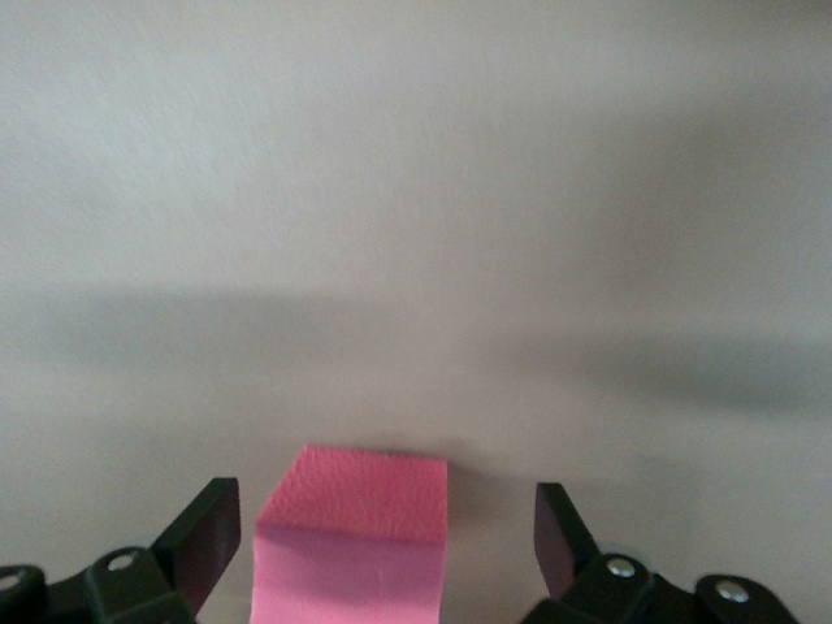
### Lining up with the pink cube at column 354, row 540 — what's the left/right and up/down move for the gripper?
left: 0.9 cm, then down: 0.3 cm

